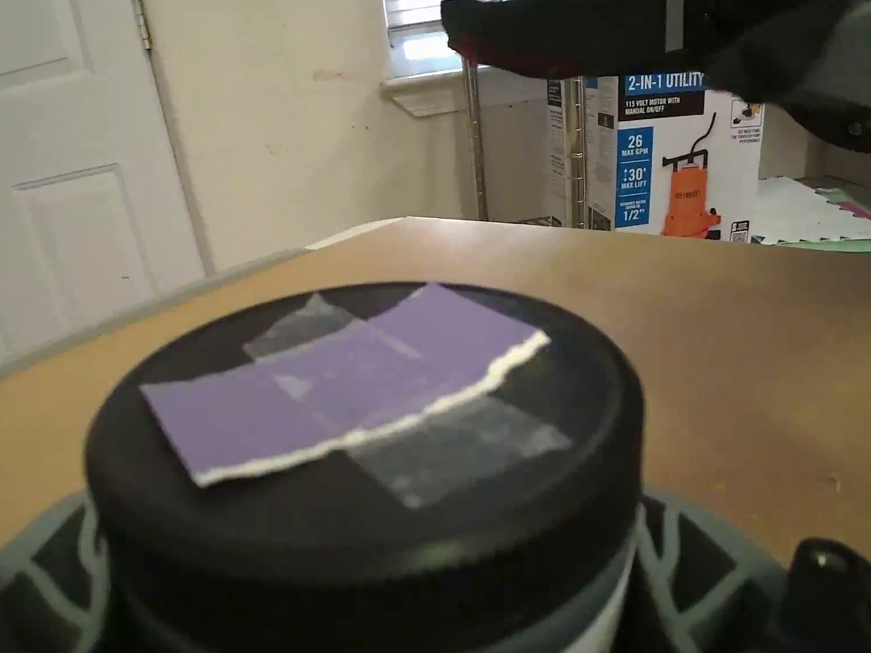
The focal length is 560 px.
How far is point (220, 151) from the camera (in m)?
1.02
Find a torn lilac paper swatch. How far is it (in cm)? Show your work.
Pixel: (375, 376)
Edges: (172, 443), (520, 321)
Apparent size = √((520 − 172)² + (443 − 321)²) = 369 px
True size ≈ 5.0 cm
Distance = focal length × true size ÷ apparent size = 560 × 5.0 ÷ 369 = 7.6 cm
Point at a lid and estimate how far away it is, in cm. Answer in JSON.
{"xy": [303, 567], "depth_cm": 4.7}
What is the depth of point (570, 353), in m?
0.07
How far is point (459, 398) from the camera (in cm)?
6.7
